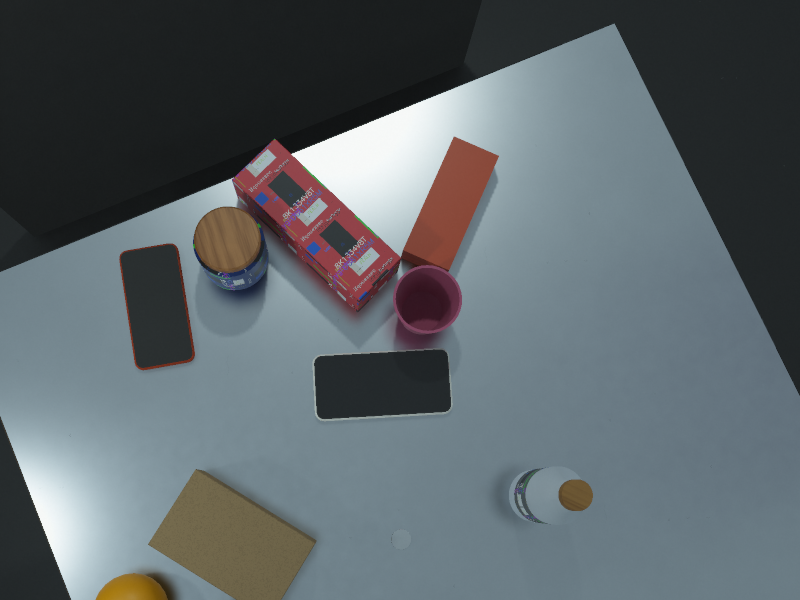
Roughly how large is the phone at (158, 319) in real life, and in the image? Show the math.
Actual size ~ 14.1 cm
Edges: (147, 247), (166, 365)
Apparent size = sqrt((166 - 147)**2 + (365 - 247)**2) = 120 px
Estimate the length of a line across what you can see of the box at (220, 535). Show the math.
Actual size ~ 14.9 cm
Edges: (173, 506), (292, 580)
Apparent size = sqrt((292 - 173)**2 + (580 - 506)**2) = 140 px
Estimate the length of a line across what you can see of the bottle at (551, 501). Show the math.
Actual size ~ 5.6 cm
Edges: (551, 467), (551, 523)
Apparent size = 523 - 467 = 56 px
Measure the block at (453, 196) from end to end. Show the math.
Actual size ~ 15.5 cm
Edges: (424, 264), (475, 146)
Apparent size = sqrt((475 - 424)**2 + (264 - 146)**2) = 129 px
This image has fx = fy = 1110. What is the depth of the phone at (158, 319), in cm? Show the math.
Distance = focal length * actual size / apparent size = 1110 * 14.1 / 120 = 130.4 cm
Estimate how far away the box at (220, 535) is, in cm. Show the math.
Distance = focal length * actual size / apparent size = 1110 * 14.9 / 140 = 118.1 cm
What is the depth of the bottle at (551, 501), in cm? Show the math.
Distance = focal length * actual size / apparent size = 1110 * 5.6 / 56 = 111.0 cm
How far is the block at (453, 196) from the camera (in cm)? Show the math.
Distance = focal length * actual size / apparent size = 1110 * 15.5 / 129 = 133.4 cm
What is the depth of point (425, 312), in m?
1.306
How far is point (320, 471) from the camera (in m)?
1.270
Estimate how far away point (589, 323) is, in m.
1.319
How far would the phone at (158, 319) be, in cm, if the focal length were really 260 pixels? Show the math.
Distance = focal length * actual size / apparent size = 260 * 14.1 / 120 = 30.6 cm
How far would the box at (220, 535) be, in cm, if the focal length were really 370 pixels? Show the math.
Distance = focal length * actual size / apparent size = 370 * 14.9 / 140 = 39.4 cm
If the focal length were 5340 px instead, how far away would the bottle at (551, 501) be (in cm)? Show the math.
Distance = focal length * actual size / apparent size = 5340 * 5.6 / 56 = 534.0 cm
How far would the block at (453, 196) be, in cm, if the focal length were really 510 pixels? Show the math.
Distance = focal length * actual size / apparent size = 510 * 15.5 / 129 = 61.3 cm
